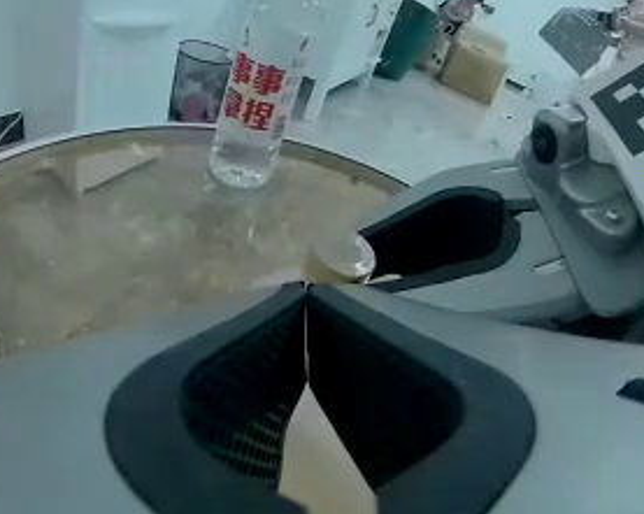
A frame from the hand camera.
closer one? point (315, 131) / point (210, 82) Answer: Point (210, 82) is closer to the camera.
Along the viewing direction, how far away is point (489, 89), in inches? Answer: It's about 121.7in away.
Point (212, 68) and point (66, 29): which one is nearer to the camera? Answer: Point (66, 29) is the nearer one.
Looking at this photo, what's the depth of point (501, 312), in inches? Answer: That's 5.1in.
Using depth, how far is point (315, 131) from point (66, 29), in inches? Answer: Roughly 45.2in.
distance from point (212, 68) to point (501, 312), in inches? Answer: Somewhere around 49.4in.
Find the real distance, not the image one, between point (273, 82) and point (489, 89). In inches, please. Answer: approx 142.8in
